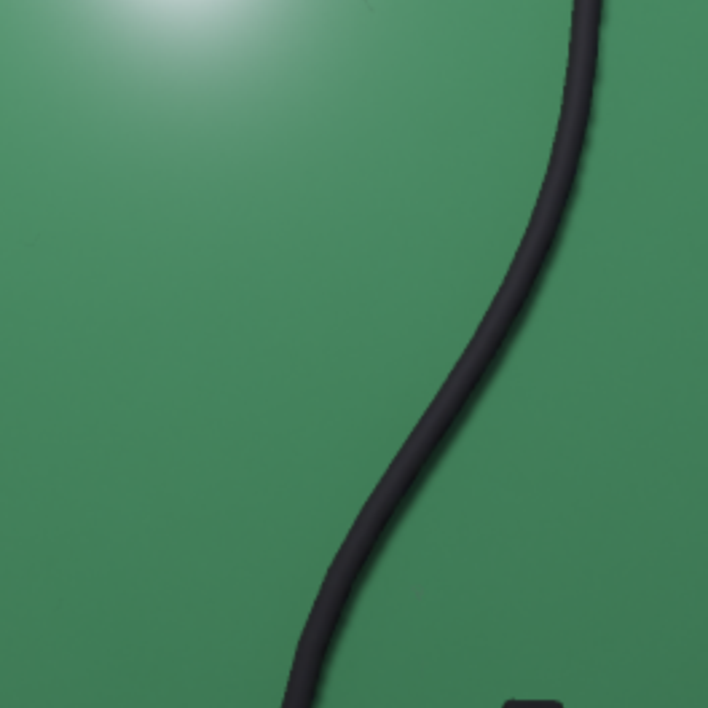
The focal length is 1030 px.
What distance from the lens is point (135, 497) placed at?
210mm

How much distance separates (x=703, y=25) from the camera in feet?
0.716

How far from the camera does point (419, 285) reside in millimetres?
214

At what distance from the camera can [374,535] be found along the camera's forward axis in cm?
20.4

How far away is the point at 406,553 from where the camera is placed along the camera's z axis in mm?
209

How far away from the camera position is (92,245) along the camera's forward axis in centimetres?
21.5
